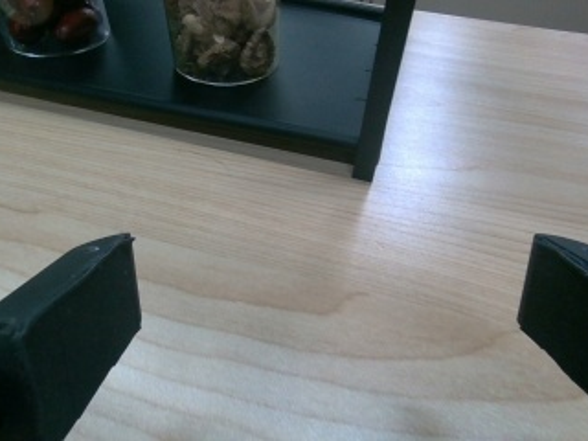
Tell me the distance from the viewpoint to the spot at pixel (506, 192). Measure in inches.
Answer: 7.5 inches
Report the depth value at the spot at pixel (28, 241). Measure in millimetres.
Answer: 154 millimetres
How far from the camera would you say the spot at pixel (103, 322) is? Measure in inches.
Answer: 2.9 inches
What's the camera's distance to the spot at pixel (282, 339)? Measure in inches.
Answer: 5.1 inches
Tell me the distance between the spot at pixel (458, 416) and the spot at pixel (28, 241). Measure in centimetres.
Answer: 16.3 centimetres
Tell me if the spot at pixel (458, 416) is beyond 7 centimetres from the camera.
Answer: Yes
